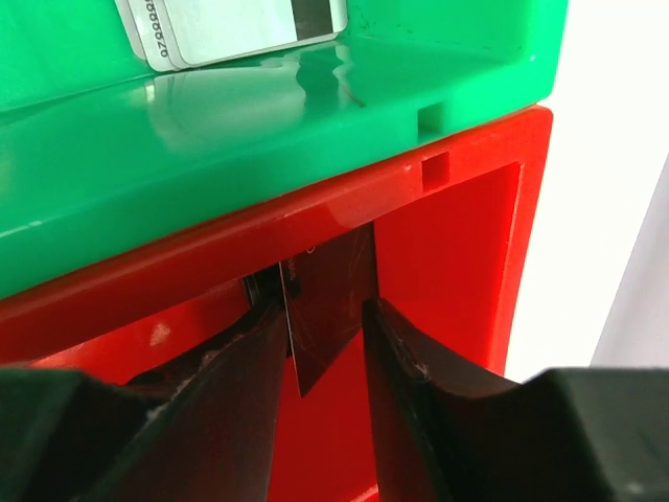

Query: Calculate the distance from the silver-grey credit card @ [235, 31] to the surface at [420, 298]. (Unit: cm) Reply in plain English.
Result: Straight-line distance, the silver-grey credit card @ [235, 31] to the surface at [420, 298]: 10.8 centimeters.
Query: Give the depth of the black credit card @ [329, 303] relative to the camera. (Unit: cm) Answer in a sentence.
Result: By my estimate, the black credit card @ [329, 303] is 16.6 centimeters from the camera.
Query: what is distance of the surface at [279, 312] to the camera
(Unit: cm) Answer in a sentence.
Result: Measured from the camera, the surface at [279, 312] is 12.8 centimeters away.
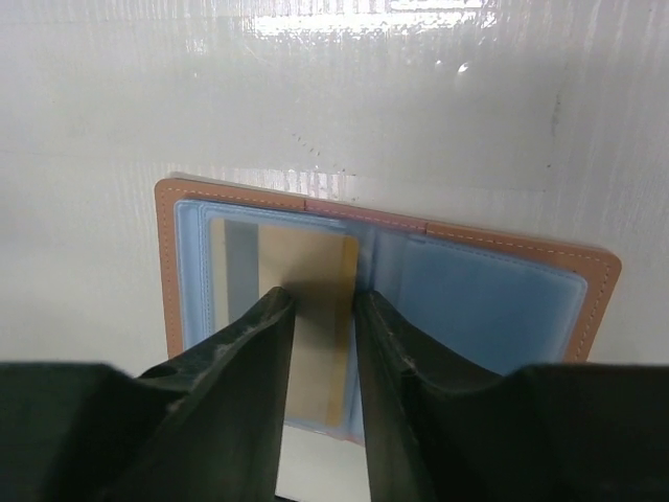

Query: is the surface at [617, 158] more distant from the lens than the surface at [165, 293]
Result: No
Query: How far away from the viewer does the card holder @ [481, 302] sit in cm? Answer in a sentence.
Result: From where the picture was taken, the card holder @ [481, 302] is about 13.7 centimeters away.
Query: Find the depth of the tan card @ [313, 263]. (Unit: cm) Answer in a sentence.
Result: The estimated depth of the tan card @ [313, 263] from the camera is 14.8 centimeters.
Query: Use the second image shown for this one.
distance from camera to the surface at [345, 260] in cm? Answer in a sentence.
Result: From where the picture was taken, the surface at [345, 260] is about 14.4 centimeters away.
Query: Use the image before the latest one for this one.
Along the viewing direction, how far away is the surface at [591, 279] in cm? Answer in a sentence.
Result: The z-distance from the camera to the surface at [591, 279] is 33.7 centimeters.
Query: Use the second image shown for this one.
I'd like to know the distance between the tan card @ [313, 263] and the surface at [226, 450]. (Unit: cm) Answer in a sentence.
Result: Taking depth into account, the tan card @ [313, 263] and the surface at [226, 450] are 9.3 centimeters apart.
